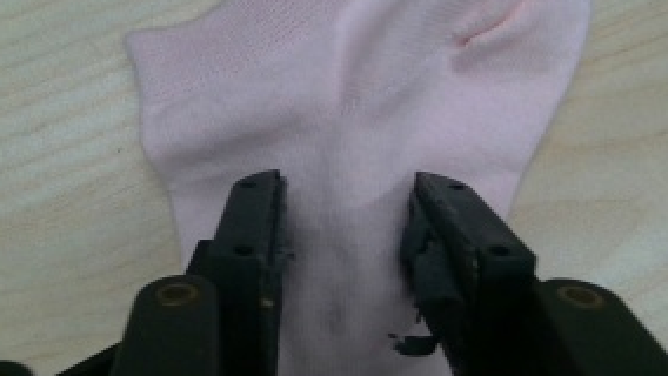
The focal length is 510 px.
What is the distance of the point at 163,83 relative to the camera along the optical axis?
0.366 feet

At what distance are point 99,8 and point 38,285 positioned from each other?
6.4cm

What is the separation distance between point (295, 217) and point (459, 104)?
0.148 feet

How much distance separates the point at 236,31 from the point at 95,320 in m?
0.071

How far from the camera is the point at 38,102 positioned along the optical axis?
0.365 feet

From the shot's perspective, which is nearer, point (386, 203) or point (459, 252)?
point (459, 252)

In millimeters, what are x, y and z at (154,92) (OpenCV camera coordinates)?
(-40, -21, 112)

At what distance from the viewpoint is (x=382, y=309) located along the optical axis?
0.099 metres

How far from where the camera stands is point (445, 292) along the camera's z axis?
0.078m

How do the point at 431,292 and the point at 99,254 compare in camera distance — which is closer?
the point at 431,292

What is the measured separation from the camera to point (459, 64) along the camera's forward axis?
0.375 feet

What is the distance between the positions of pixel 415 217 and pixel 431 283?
0.017 metres

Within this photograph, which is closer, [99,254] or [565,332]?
[565,332]

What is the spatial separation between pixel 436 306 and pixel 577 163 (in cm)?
5.9

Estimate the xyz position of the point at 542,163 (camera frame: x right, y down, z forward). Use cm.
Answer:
(4.6, -0.5, 11.6)

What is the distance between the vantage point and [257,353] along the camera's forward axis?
0.072 meters

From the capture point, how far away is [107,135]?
11.2 cm

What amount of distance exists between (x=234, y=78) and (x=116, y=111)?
0.091 feet

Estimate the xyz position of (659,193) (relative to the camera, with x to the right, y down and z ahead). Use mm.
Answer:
(72, 1, 117)

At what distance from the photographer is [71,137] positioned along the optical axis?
0.111m

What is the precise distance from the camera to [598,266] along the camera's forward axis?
0.115m
